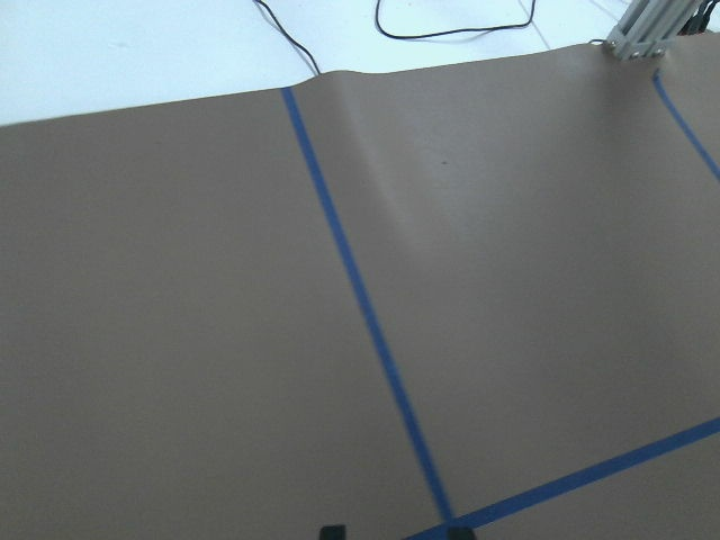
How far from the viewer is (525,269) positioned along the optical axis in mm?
448

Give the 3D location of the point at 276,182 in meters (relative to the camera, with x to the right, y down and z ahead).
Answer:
(-0.073, -0.078, 0.453)

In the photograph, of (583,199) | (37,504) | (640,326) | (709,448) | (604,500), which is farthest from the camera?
(583,199)

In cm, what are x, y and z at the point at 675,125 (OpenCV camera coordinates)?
(33.1, -15.5, 54.8)

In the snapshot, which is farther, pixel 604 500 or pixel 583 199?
pixel 583 199

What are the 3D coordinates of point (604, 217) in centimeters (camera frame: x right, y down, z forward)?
(22.5, -5.1, 48.3)

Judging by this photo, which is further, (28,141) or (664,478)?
(28,141)

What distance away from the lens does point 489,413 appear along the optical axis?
389mm

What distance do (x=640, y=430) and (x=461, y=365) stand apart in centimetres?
14.3

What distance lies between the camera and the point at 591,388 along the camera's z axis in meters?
0.407

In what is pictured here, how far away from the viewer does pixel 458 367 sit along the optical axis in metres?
0.402

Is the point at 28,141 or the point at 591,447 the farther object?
the point at 28,141

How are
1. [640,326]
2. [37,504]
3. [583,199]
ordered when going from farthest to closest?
[583,199], [640,326], [37,504]

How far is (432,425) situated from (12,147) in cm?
40.8

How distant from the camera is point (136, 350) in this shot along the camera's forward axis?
0.377 m

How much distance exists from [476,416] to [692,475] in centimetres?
16.7

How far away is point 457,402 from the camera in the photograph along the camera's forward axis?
1.279 feet

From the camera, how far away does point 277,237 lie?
0.431 metres

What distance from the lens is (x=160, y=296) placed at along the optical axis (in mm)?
396

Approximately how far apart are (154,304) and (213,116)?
0.186m

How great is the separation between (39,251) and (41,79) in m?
0.292

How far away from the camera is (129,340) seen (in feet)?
1.245

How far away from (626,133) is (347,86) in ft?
0.944
